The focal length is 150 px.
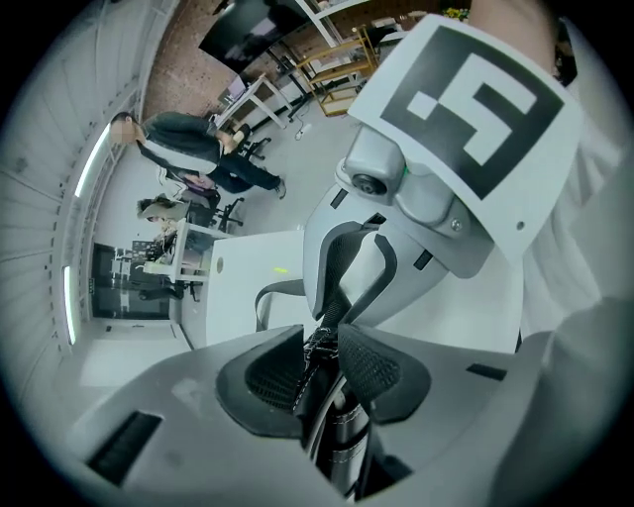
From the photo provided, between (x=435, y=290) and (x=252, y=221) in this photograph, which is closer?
(x=435, y=290)

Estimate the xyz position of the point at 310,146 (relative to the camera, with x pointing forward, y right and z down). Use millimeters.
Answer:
(1548, -109, -1349)

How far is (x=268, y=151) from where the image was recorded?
191.6 cm

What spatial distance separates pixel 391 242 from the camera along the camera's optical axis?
0.102 metres

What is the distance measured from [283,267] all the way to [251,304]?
0.171 meters

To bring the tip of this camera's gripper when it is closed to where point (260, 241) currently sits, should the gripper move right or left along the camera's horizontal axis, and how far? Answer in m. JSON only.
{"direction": "left", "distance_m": 0.184}

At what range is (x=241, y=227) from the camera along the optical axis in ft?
6.276

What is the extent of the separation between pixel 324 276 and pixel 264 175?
5.838 feet

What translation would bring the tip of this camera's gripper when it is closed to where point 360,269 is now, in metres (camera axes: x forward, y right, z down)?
(0.155, 0.066, -0.031)

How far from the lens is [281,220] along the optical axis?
1.571m

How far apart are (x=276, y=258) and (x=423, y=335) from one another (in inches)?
14.06

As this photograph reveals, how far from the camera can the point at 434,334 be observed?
0.192m

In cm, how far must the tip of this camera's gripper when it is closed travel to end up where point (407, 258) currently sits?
7.8

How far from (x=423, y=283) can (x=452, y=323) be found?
0.605 feet

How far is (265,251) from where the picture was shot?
404mm

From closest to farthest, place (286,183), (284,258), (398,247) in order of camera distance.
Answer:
1. (398,247)
2. (284,258)
3. (286,183)

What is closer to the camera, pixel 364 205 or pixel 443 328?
pixel 364 205

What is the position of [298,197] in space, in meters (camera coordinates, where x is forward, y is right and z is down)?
(1.507, -0.223, -0.640)

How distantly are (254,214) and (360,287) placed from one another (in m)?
1.914

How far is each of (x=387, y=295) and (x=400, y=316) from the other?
0.509ft

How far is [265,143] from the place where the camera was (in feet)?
6.549

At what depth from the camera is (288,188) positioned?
62.89 inches

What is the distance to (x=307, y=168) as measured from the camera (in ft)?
4.956

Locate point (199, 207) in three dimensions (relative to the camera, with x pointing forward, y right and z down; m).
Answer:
(1.415, -1.399, -0.587)

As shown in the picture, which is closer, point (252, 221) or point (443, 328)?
point (443, 328)

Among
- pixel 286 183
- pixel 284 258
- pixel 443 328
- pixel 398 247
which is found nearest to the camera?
pixel 398 247

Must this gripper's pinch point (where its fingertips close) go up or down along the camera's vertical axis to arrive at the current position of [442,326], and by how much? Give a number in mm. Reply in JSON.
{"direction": "down", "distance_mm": 59}
